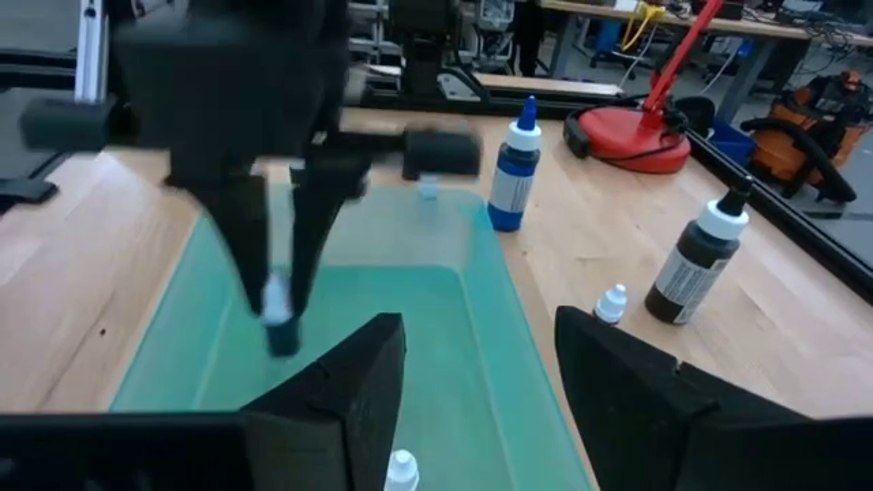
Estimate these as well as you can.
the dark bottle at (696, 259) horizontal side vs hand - right
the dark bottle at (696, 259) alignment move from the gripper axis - right 160 mm and down 54 mm
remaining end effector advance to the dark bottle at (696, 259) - 176 mm
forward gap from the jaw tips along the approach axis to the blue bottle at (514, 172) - 264 mm
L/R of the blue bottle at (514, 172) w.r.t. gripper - right
